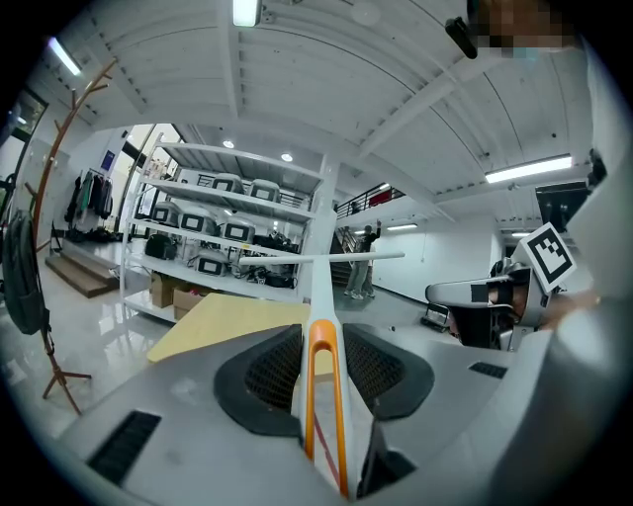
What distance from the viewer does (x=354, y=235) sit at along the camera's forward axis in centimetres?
590.4

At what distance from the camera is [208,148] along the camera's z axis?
1049 mm

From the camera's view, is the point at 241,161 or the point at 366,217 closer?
the point at 241,161

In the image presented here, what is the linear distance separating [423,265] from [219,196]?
494.3cm

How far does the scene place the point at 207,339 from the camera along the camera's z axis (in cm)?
35.7

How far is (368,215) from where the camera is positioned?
489.3cm

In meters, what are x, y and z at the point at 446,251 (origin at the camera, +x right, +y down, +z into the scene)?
(3.424, -0.040, 3.309)

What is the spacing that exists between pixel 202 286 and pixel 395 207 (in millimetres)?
4542

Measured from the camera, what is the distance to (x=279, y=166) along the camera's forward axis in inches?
51.01

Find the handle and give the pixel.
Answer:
[321, 297]

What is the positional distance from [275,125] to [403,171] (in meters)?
2.252

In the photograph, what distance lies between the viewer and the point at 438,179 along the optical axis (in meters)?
2.144

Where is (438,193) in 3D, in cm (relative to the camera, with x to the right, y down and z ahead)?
(251.7, -126.2, 253.3)

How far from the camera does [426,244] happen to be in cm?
392.8

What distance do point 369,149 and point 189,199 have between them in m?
2.477

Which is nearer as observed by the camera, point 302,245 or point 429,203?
point 302,245

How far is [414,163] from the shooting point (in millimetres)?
2018

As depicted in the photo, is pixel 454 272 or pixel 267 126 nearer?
pixel 267 126
